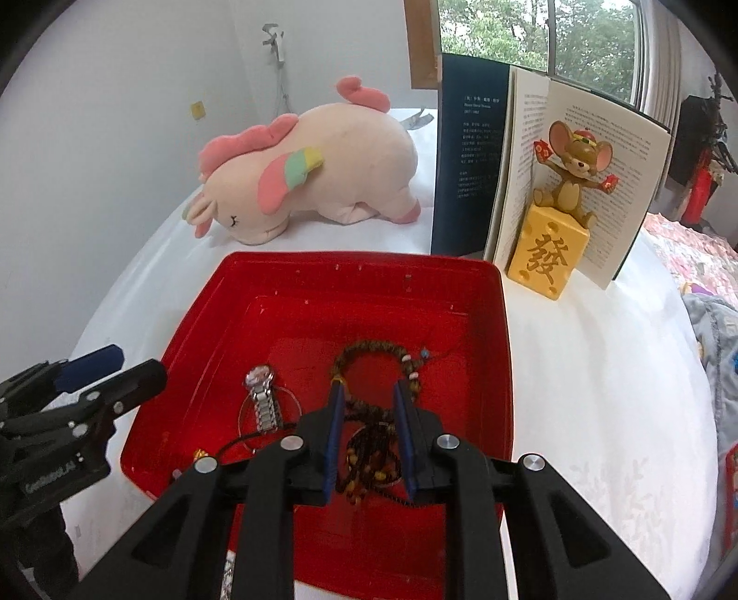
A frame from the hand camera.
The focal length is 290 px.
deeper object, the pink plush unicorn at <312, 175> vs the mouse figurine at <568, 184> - the pink plush unicorn
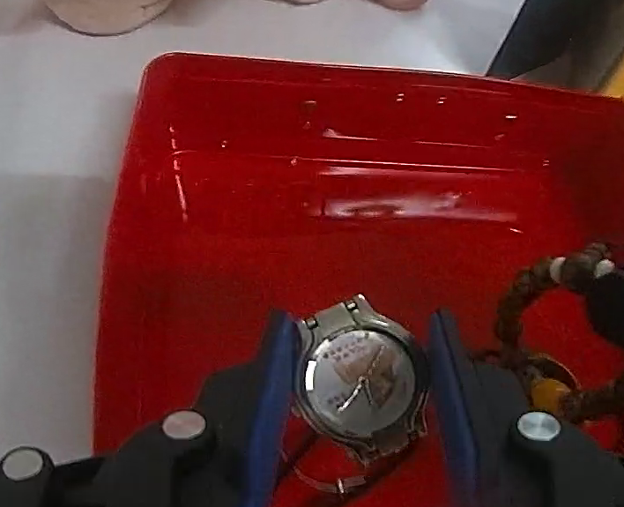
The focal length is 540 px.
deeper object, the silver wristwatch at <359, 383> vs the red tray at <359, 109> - the red tray
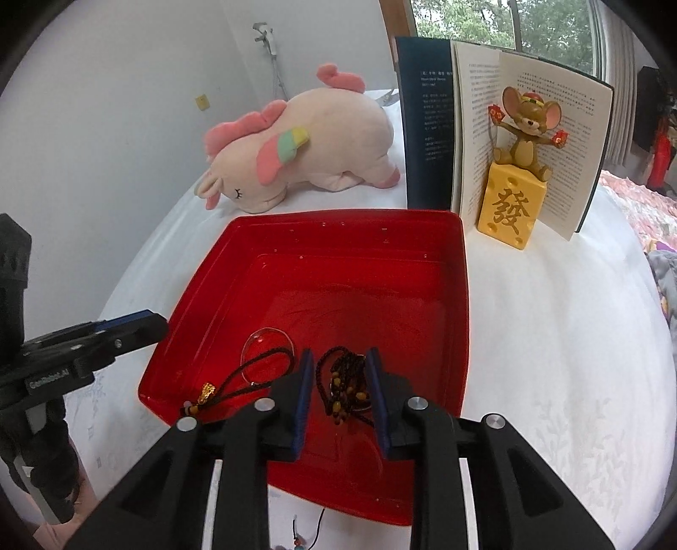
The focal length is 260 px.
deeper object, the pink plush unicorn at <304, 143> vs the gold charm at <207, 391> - the pink plush unicorn
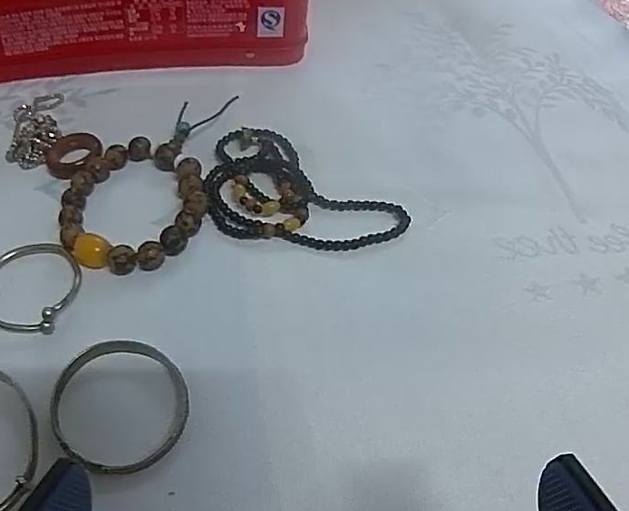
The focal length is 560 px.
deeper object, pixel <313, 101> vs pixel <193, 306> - pixel <313, 101>
